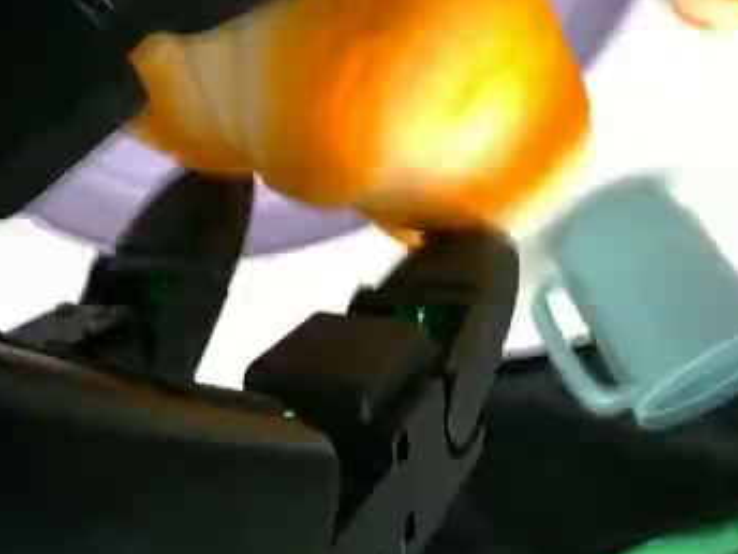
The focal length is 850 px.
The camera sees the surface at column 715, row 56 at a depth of 34.5 centimetres.
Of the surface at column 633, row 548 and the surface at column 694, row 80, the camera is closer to the surface at column 694, row 80.
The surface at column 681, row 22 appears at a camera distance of 30.6 centimetres.
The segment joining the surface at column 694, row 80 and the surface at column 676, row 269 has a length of 8.4 centimetres.
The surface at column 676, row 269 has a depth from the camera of 38.1 centimetres.
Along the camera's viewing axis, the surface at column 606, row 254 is 39.5 centimetres out.
